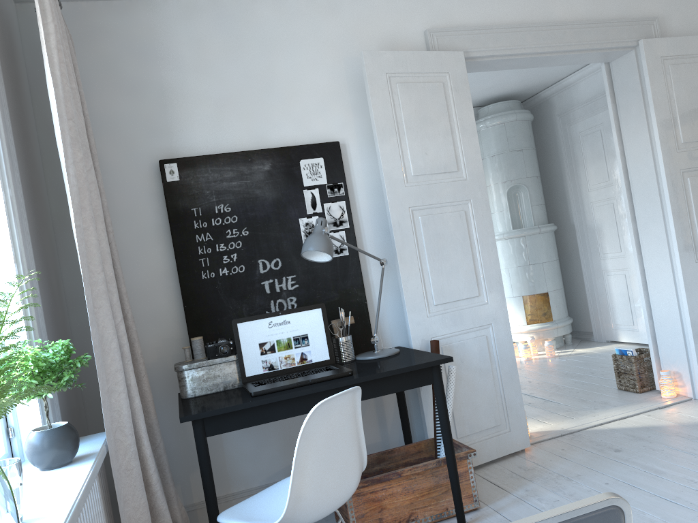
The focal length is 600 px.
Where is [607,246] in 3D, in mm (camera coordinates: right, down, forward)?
(2633, -270, 6167)

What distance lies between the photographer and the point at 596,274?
21.0 ft

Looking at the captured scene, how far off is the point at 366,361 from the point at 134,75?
1849 mm

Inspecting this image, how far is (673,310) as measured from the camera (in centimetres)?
398

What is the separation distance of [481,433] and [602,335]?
3.65 meters

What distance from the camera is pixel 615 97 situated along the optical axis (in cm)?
418

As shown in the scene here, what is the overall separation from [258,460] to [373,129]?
1847 millimetres

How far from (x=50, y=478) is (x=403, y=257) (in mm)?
1996

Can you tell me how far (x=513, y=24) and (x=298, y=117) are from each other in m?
1.47

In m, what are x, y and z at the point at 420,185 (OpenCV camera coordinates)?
(0.39, -0.48, 3.31)

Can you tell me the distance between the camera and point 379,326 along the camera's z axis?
132 inches

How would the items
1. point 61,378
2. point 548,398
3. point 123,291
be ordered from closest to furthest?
point 61,378 < point 123,291 < point 548,398

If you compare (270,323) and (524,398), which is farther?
(524,398)

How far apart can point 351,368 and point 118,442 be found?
3.40 ft

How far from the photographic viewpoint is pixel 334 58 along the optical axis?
3.36 meters

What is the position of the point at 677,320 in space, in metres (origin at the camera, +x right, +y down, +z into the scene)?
(2.15, 0.31, 3.96)

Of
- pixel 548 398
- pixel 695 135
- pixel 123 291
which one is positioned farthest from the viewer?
pixel 548 398

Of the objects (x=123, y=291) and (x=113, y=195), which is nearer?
(x=123, y=291)

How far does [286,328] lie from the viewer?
2.82m

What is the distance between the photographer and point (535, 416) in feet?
13.7

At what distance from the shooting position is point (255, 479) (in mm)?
3132

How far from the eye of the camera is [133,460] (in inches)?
87.9
